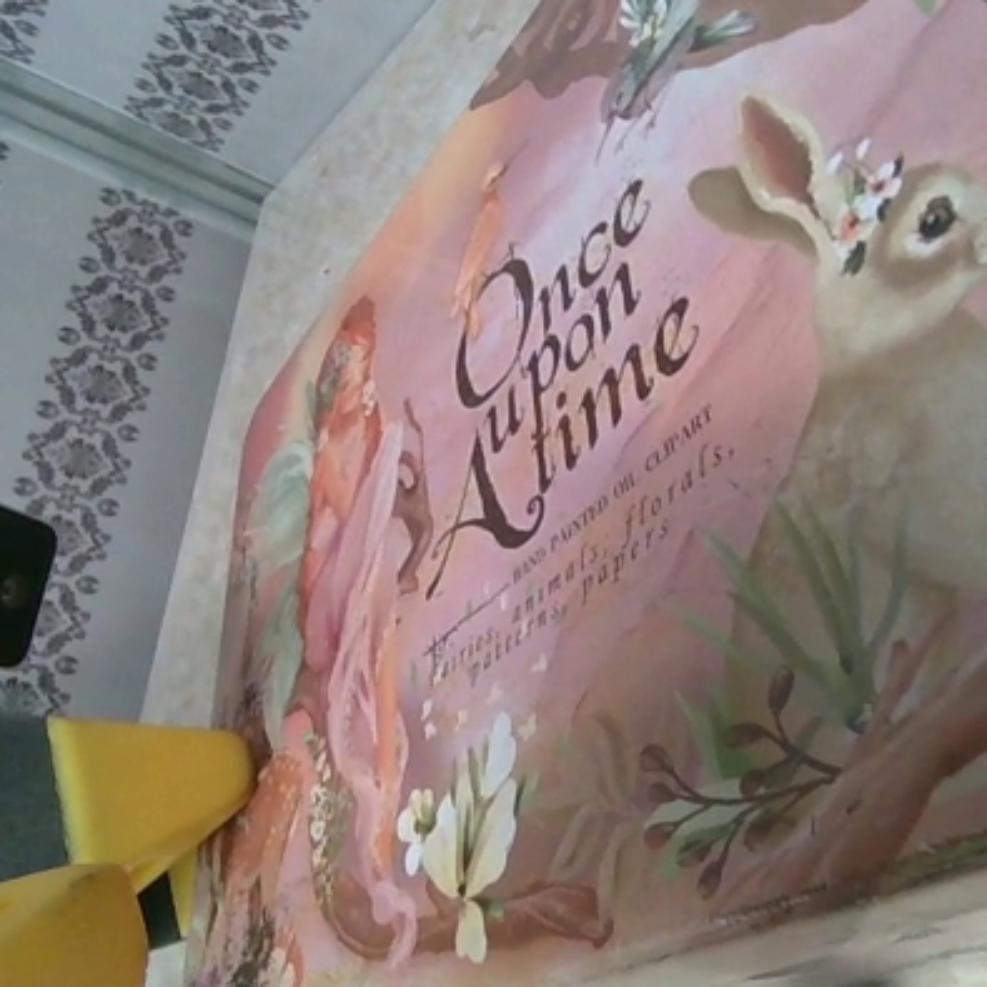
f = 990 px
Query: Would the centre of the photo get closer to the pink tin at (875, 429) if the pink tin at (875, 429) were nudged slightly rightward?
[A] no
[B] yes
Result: A
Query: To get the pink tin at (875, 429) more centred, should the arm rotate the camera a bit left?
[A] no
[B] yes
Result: A
